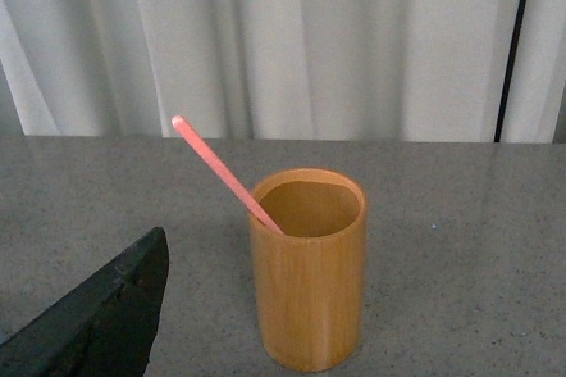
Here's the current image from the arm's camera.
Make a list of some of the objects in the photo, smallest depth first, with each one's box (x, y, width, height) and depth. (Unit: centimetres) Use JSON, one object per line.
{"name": "pink straw", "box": [172, 115, 112, 120], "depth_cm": 28.2}
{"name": "orange cup", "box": [250, 168, 118, 204], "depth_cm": 32.2}

